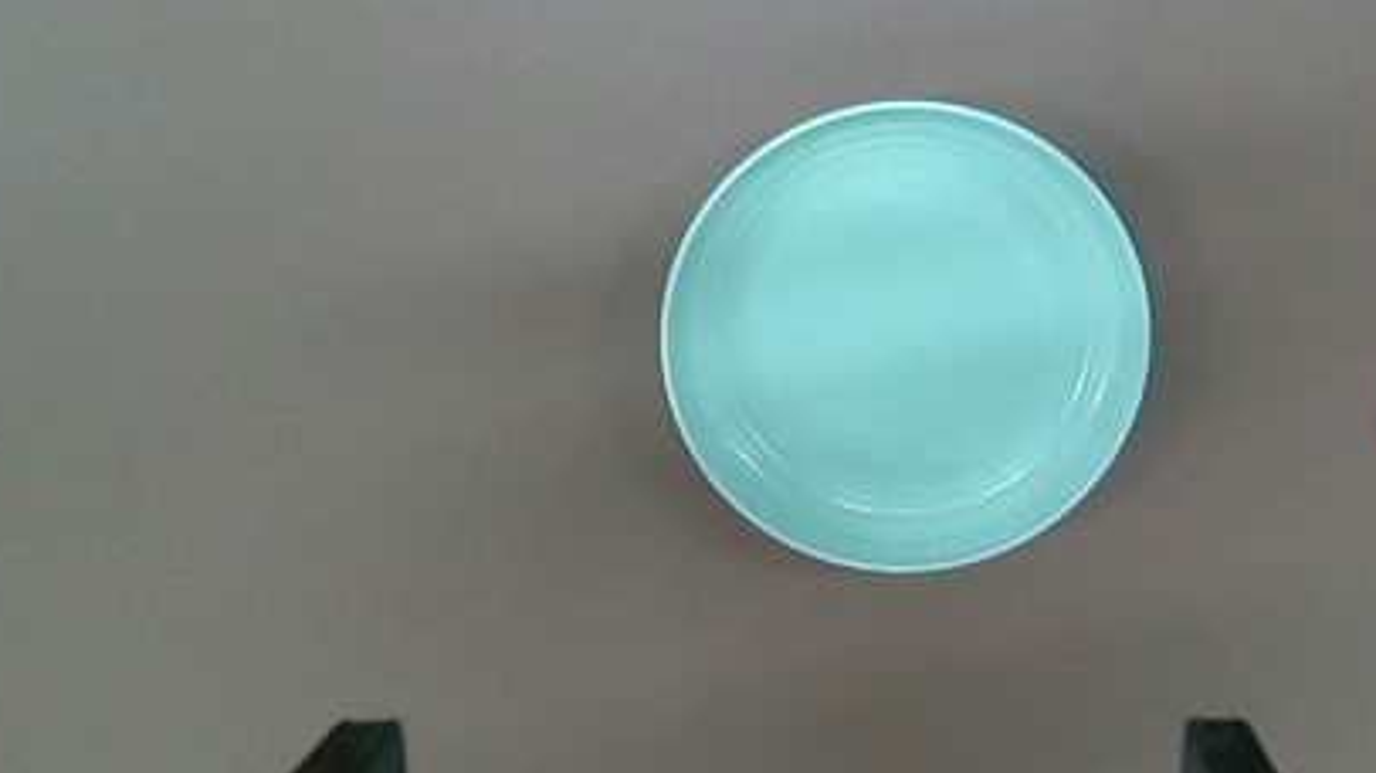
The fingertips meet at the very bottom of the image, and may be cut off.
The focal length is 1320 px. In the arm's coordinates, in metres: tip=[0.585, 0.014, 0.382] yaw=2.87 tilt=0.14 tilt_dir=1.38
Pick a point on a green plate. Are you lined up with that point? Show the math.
Green plate: at (906, 320)
Going straight down, the gripper lands at: (844, 187)
Error right in the picture ≈ 0.024 m
Error up in the picture ≈ -0.057 m
Picture right, in the arm's axes = (cos(yaw), sin(yaw)) = (cos(2.87), sin(2.87)) = (-0.963, 0.268)
Picture up, in the arm's axes = (-sin(yaw), cos(yaw)) = (-0.268, -0.963)
Move = error right · picture right + error up · picture up = 0.024 · (-0.963, 0.268) + (-0.057) · (-0.268, -0.963) = (-0.008, 0.061) m
Target = tip + move = (0.585, 0.014) + (-0.008, 0.061) = (0.577, 0.075) m
Length of the move = √((-0.008)² + 0.061²) = 0.062 m
Lined up (within 0.02 m)? 0.062 ≥ 0.02, so no
